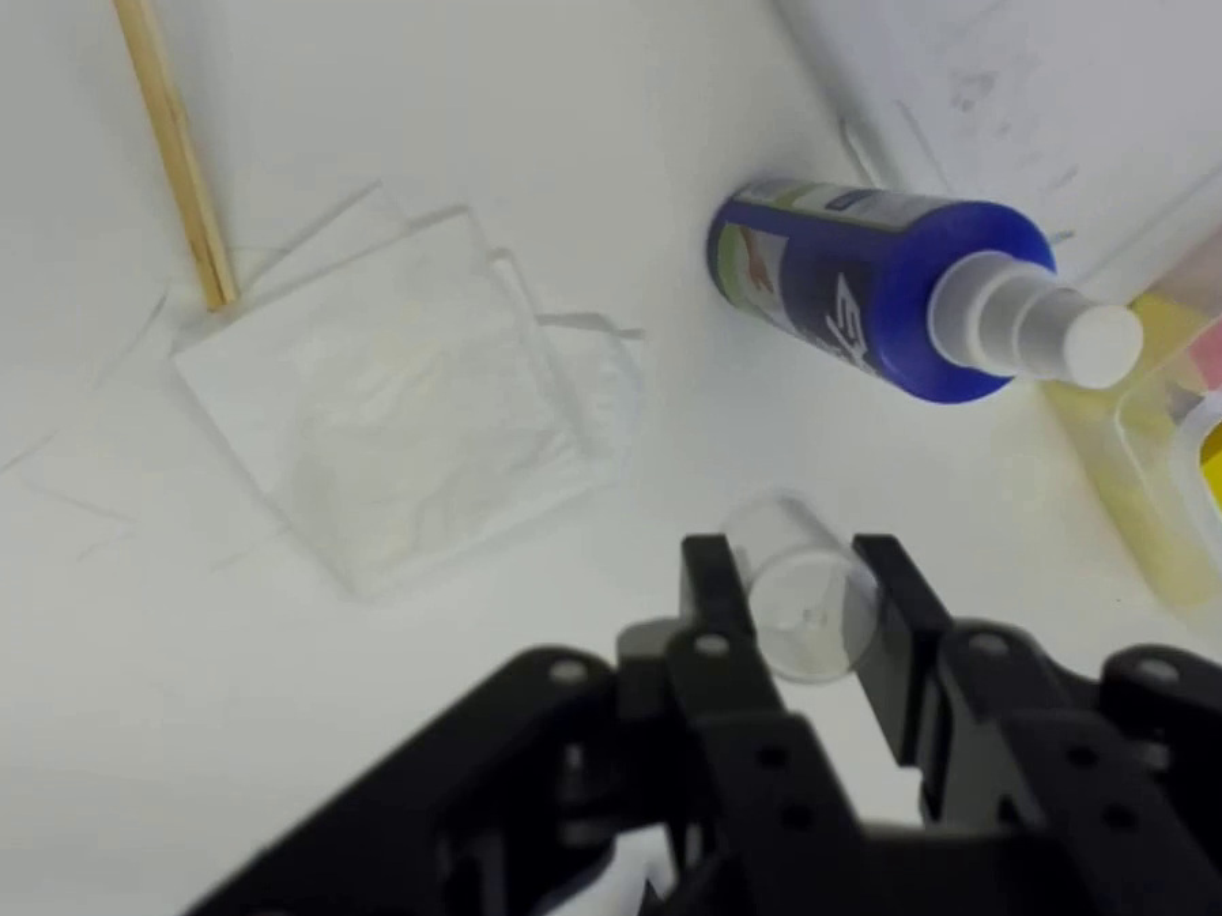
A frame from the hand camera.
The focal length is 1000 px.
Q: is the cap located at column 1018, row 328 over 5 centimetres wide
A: No
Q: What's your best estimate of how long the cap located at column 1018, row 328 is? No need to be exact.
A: About 5 centimetres
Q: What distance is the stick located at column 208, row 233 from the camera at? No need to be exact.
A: About 33 centimetres
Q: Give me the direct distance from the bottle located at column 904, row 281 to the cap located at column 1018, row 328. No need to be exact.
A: About 4 centimetres
